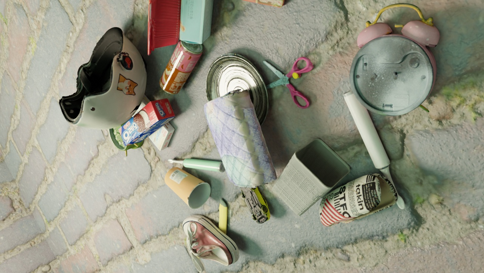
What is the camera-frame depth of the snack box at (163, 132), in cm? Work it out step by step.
Edges: (138, 107), (169, 142)
Actual span across the line of sight ≈ 13.6 cm
Span in the image = √((169 − 138)² + (142 − 107)²) = 47 px
Focal length ≈ 350 px
Distance from the camera = focal length × actual span / span in the image = 350 × 13.6 / 47 = 101.3 cm
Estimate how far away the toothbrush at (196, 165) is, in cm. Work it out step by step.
Edges: (167, 160), (223, 166)
Actual span across the line of sight ≈ 15.2 cm
Span in the image = √((223 − 167)² + (166 − 160)²) = 56 px
Distance from the camera = focal length × actual span / span in the image = 350 × 15.2 / 56 = 95.0 cm
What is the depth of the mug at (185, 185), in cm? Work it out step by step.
Edges: (170, 168), (206, 201)
Actual span across the line of sight ≈ 13.3 cm
Span in the image = √((206 − 170)² + (201 − 168)²) = 49 px
Distance from the camera = focal length × actual span / span in the image = 350 × 13.3 / 49 = 95.0 cm
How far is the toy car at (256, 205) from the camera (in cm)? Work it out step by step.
Edges: (247, 187), (263, 222)
Actual span across the line of sight ≈ 9.1 cm
Span in the image = √((263 − 247)² + (222 − 187)²) = 38 px
Distance from the camera = focal length × actual span / span in the image = 350 × 9.1 / 38 = 83.8 cm
